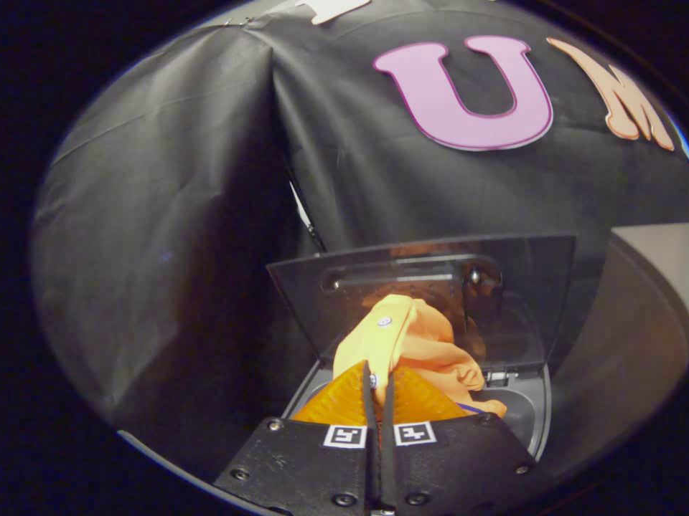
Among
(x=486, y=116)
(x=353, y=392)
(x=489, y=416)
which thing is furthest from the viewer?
(x=486, y=116)

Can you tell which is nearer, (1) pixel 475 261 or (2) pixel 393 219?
(1) pixel 475 261

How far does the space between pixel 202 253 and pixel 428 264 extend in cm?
29.7

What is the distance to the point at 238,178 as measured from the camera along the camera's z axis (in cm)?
34.1

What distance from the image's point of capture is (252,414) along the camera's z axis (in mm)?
312

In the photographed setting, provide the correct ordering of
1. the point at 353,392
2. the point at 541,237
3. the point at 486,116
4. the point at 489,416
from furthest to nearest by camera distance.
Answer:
the point at 486,116 > the point at 541,237 > the point at 353,392 > the point at 489,416

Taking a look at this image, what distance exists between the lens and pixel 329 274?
271 millimetres

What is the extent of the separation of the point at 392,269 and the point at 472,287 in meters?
0.083

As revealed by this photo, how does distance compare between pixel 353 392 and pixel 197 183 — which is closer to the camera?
pixel 353 392

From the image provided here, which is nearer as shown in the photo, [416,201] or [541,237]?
[541,237]

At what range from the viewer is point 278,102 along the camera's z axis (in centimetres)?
36.5

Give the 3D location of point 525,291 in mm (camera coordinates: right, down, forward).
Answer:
(175, 36, 178)

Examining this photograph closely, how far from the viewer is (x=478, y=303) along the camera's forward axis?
0.207 meters

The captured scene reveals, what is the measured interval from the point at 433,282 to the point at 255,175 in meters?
0.348

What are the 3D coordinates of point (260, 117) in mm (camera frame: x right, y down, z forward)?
(-172, -302, 347)

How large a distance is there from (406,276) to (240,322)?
0.932 feet

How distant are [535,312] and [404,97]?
438mm

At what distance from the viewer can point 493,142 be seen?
290 mm

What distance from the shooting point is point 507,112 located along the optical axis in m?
0.243

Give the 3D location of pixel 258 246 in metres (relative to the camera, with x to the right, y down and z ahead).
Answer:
(-0.150, -0.024, 0.391)

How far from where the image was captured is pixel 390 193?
431 mm

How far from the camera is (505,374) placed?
0.730 ft

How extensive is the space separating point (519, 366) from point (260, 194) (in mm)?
506
